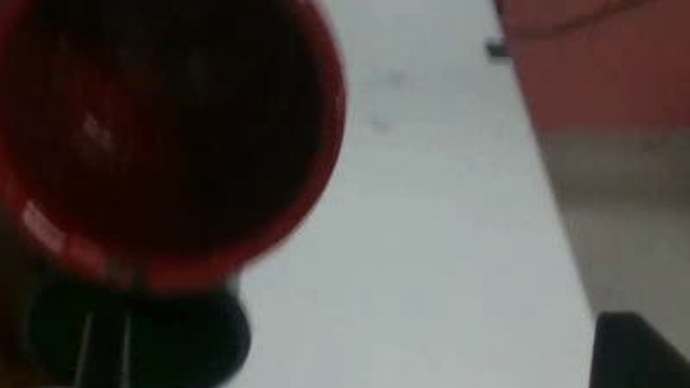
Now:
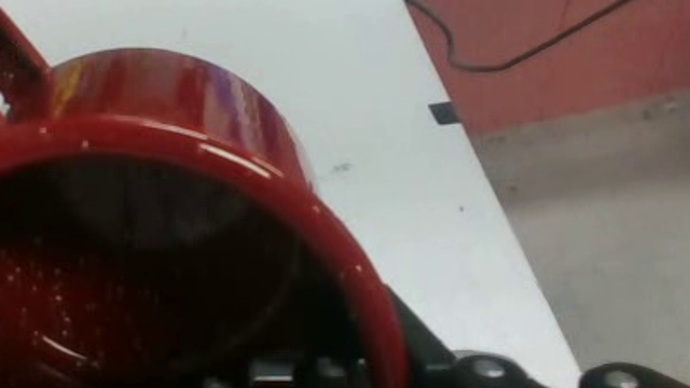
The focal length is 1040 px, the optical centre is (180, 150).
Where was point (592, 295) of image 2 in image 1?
hidden
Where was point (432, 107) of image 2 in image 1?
[486, 43]
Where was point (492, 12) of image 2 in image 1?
[528, 8]
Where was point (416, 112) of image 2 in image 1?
[470, 45]
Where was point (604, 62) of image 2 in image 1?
[620, 81]
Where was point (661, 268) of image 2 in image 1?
[633, 280]
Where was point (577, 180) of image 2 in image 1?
[570, 186]
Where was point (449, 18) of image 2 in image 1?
hidden
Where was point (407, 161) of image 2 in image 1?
[456, 84]
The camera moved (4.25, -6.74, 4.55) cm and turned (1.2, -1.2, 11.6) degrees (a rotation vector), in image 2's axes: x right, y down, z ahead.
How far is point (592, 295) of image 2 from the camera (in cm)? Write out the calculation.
In image 1: hidden, so can't triangulate
Depth ≈ 119.1 cm
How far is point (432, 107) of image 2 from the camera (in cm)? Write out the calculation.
In image 1: (486, 43)
Lens distortion: small
Corrected for the turn = (486, 43) rotated by (-1.2, 1.2, -11.6) degrees = (483, 3)
Shift in y = 3 - 107 = -104 px
Pixels from centre = 3 - 150 = -147 px
Depth = (focal length · move down - pixels from centre · move ahead) / shift = (1040 · (-6.74) - (-147) · 4.55) / (-104) = (-7009.6 - (-668.85)) / (-104) = -6340.75 / (-104) = 61.0 cm
